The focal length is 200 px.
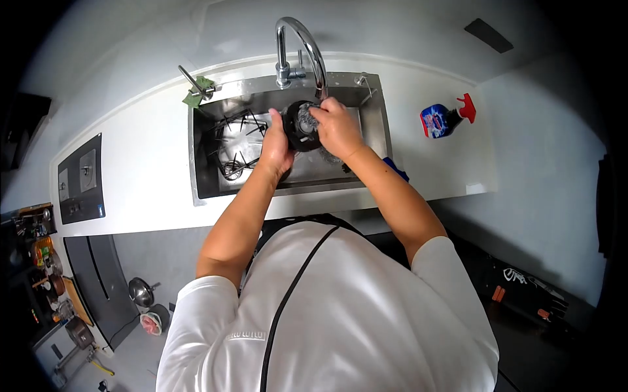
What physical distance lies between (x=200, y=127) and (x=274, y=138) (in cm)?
47.2

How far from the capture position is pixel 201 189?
0.667 m

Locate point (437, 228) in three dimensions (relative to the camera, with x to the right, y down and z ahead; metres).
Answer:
(0.248, 0.043, 0.318)

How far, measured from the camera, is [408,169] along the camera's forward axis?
0.667 metres

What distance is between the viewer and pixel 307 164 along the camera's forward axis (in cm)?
85.9

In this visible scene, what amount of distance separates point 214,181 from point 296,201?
0.395 metres

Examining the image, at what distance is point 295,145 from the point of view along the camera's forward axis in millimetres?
426

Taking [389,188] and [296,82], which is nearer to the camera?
[389,188]

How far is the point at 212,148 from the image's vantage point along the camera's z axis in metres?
0.767

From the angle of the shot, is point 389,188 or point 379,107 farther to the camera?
point 379,107

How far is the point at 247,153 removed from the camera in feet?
2.750

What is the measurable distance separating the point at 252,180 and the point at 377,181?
25.0 centimetres

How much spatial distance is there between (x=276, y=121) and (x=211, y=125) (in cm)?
48.5

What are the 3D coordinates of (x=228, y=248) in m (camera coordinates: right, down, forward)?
(-0.141, 0.079, 0.343)

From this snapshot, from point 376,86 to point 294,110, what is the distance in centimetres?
44.3

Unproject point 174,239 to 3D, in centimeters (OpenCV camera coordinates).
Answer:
(-107.3, 28.0, 137.0)

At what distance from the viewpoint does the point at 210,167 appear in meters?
0.782

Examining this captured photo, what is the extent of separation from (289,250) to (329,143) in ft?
0.771

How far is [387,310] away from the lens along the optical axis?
0.198 metres

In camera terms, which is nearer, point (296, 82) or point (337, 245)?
point (337, 245)

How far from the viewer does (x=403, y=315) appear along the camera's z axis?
186 millimetres
